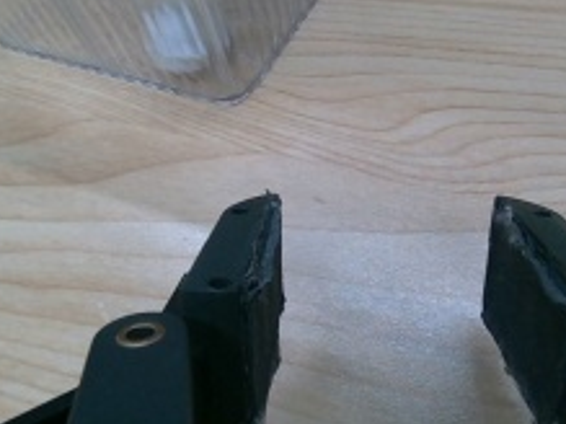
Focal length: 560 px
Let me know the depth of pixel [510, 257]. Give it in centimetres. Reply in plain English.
From where the picture was taken, pixel [510, 257] is about 8.7 cm away.

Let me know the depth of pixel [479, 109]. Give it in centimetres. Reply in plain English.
From where the picture was taken, pixel [479, 109] is about 14.7 cm away.

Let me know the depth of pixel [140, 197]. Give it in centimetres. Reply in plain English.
From where the picture was taken, pixel [140, 197] is about 15.3 cm away.

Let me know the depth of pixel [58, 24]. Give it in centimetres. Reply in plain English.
From where the picture was taken, pixel [58, 24] is about 17.3 cm away.

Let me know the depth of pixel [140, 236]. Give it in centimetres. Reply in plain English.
From where the picture was taken, pixel [140, 236] is about 14.6 cm away.

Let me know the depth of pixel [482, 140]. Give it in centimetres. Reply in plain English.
From where the picture was taken, pixel [482, 140] is about 14.1 cm away.

